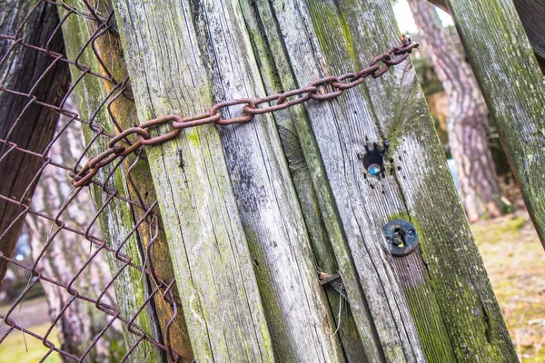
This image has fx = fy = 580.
> I need to know if the metal keyhole plate is closer than 170cm to the camera. (Y/N)
Y
> Let me know the depth of the rusty chain. [cm]
74.3cm
> depth from camera for the spot at pixel x=346, y=3
[cm]
81.7cm
> What is the depth value of the spot at pixel x=268, y=19, in cm?
81.8cm
